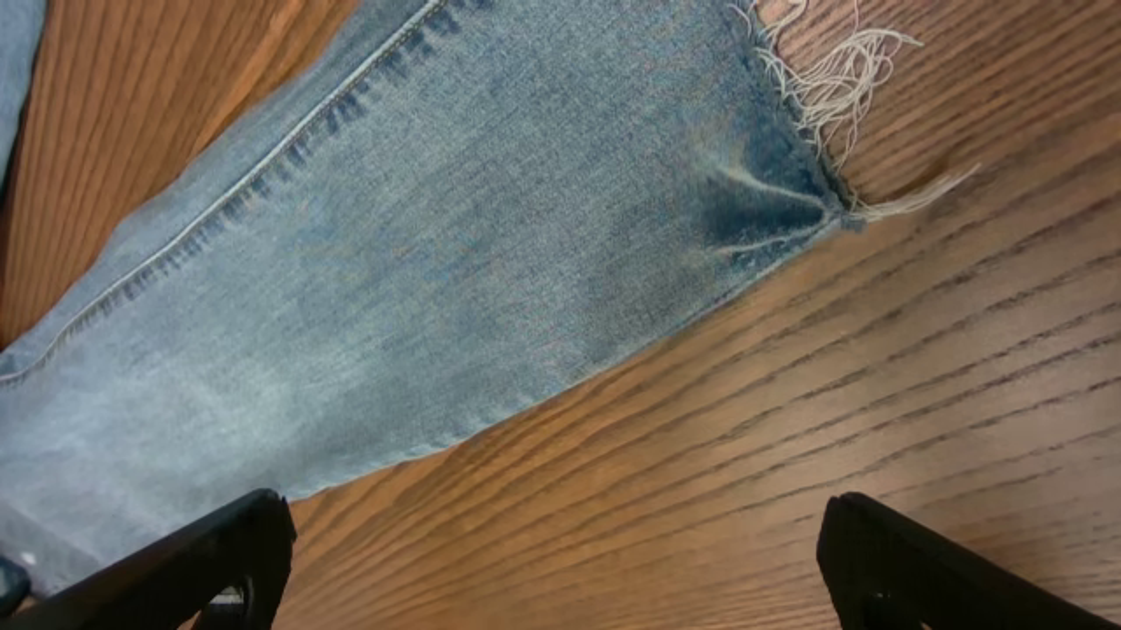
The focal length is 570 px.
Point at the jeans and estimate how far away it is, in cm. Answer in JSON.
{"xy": [528, 177], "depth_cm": 18.5}
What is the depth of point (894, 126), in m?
0.139
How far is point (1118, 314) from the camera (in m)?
0.135
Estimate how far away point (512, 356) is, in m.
0.216
